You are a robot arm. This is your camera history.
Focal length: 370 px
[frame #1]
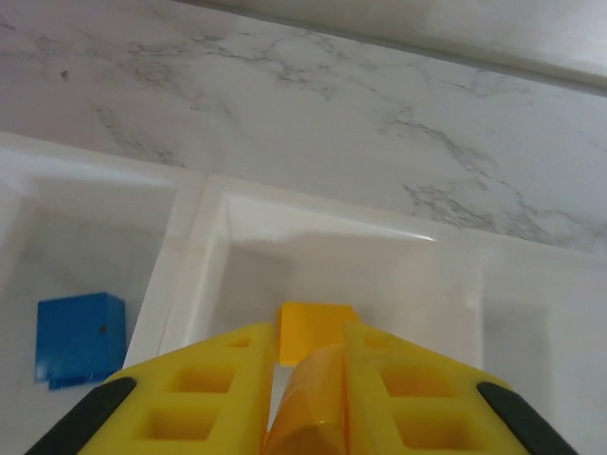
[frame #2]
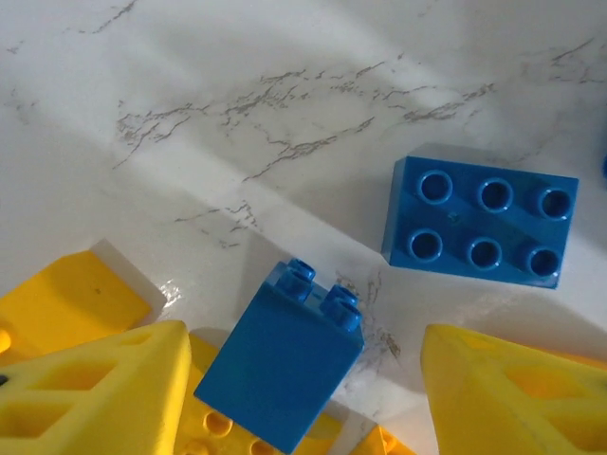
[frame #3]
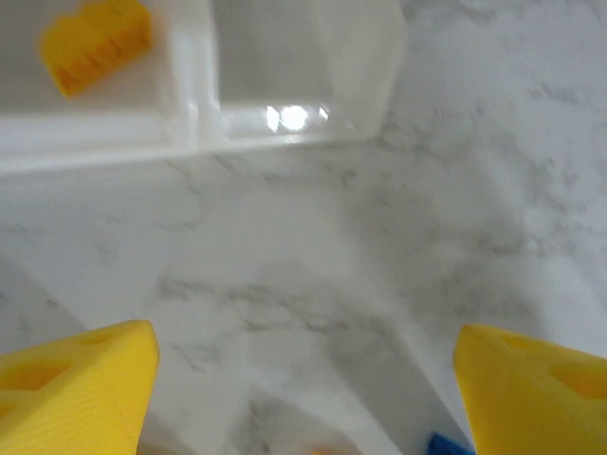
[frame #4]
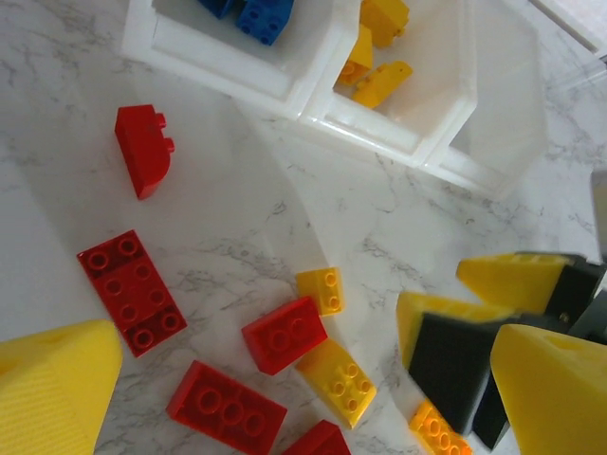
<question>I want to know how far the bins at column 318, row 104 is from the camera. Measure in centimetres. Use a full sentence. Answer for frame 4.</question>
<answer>The photo places the bins at column 318, row 104 at a depth of 26.5 centimetres.</answer>
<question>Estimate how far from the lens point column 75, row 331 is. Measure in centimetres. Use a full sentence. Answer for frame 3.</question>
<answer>The camera sees point column 75, row 331 at a depth of 20.3 centimetres.</answer>
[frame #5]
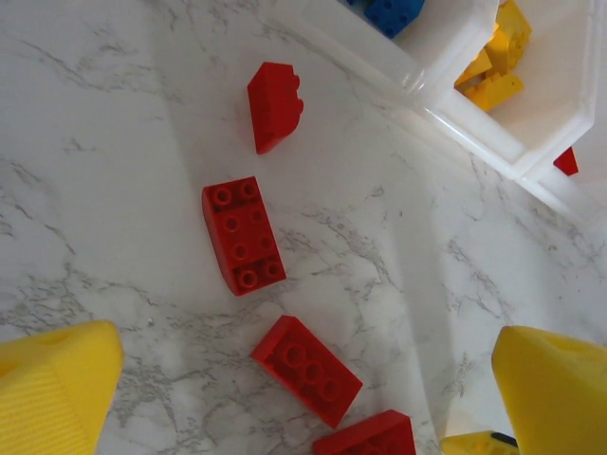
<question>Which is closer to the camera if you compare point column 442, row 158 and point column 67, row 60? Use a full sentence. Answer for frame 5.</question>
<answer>When point column 442, row 158 and point column 67, row 60 are compared by distance to the camera, the closer is point column 67, row 60.</answer>
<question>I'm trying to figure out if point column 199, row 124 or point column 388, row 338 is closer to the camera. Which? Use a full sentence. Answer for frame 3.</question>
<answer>When point column 199, row 124 and point column 388, row 338 are compared by distance to the camera, the closer is point column 199, row 124.</answer>
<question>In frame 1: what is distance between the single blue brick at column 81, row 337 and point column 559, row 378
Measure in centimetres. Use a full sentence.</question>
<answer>Between the single blue brick at column 81, row 337 and point column 559, row 378, the distance is 28.3 centimetres.</answer>
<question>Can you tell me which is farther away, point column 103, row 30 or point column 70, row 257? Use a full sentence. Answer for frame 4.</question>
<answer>Depth comparison of point column 103, row 30 and point column 70, row 257: the farther is point column 103, row 30.</answer>
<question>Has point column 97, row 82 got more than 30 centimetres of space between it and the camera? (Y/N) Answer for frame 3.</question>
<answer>N</answer>
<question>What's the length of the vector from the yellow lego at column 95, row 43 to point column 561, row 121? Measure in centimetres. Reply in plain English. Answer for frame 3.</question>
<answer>Straight-line distance, the yellow lego at column 95, row 43 to point column 561, row 121: 40.1 centimetres.</answer>
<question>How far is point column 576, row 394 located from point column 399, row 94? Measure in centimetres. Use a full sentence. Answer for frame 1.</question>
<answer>The direct distance between point column 576, row 394 and point column 399, row 94 works out to 24.5 centimetres.</answer>
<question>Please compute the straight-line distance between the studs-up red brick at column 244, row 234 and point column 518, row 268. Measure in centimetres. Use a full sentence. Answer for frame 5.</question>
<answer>The distance separating the studs-up red brick at column 244, row 234 and point column 518, row 268 is roughly 27.7 centimetres.</answer>
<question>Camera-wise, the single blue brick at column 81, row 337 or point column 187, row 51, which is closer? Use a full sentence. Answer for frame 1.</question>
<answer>Between the single blue brick at column 81, row 337 and point column 187, row 51, the one closer to the camera is the single blue brick at column 81, row 337.</answer>
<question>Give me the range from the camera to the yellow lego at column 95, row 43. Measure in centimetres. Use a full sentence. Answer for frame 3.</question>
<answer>The depth of the yellow lego at column 95, row 43 is 19.6 centimetres.</answer>
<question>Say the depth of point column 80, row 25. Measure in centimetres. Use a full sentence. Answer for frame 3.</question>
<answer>The z-distance from the camera to point column 80, row 25 is 19.5 centimetres.</answer>
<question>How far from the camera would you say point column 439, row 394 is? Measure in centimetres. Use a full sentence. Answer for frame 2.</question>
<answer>Seen from the camera, point column 439, row 394 lies at a depth of 8.5 centimetres.</answer>
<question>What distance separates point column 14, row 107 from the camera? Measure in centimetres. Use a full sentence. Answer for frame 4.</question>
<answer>From where the picture was taken, point column 14, row 107 is about 20.7 centimetres away.</answer>
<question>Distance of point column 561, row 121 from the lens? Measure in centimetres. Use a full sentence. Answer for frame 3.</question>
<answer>The range from the camera to point column 561, row 121 is 36.2 centimetres.</answer>
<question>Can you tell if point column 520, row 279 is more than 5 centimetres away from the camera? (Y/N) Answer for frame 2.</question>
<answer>Y</answer>
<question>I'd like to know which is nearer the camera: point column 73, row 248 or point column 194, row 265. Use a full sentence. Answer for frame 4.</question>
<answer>Of the two, point column 73, row 248 and point column 194, row 265, the one nearest the camera is point column 73, row 248.</answer>
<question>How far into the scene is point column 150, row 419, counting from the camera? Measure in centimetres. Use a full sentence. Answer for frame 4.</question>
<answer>The distance from the camera to point column 150, row 419 comes out to 21.1 centimetres.</answer>
